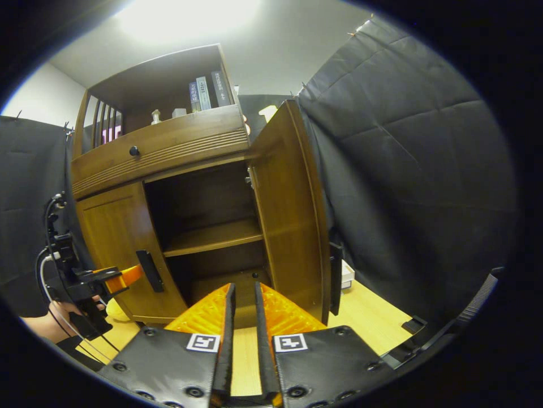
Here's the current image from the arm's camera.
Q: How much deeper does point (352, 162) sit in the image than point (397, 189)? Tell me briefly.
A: By about 25.3 cm.
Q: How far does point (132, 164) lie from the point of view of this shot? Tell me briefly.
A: Looks like 33.3 cm.
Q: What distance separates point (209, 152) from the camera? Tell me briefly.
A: Close to 38.1 cm.
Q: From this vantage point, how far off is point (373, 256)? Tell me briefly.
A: Looks like 90.6 cm.
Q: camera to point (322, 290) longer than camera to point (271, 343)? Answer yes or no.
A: Yes.
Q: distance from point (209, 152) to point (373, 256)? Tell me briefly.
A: approx 103.0 cm
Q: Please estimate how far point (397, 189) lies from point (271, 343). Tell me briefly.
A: About 89.3 cm apart.
